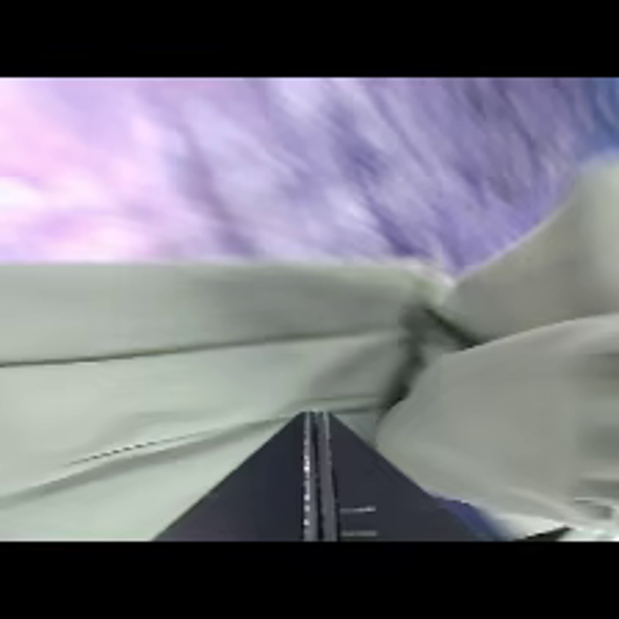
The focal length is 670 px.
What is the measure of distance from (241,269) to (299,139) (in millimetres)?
93

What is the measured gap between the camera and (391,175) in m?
0.457

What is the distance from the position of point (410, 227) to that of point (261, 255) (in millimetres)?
132

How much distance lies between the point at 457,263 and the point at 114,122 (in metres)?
0.275

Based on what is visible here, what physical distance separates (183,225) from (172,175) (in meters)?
0.027

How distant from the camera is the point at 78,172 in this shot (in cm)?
32.3

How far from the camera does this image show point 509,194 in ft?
1.766

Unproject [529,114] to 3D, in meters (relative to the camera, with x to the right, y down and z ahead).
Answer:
(0.201, -0.172, 0.556)

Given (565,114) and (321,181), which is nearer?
(321,181)

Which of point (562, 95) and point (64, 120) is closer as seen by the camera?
point (64, 120)

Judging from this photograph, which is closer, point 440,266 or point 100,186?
point 100,186

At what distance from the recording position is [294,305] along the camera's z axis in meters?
0.394

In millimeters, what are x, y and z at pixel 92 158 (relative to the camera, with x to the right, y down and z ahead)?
(-96, -80, 327)

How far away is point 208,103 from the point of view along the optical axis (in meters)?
0.365

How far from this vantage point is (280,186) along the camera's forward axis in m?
0.396

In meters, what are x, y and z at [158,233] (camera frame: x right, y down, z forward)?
(-0.068, -0.046, 0.348)

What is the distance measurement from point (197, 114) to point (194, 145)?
17mm

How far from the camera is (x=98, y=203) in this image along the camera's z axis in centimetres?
32.9

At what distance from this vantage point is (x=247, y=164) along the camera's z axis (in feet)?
1.252

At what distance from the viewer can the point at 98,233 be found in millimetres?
330

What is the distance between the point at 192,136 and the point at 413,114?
186mm
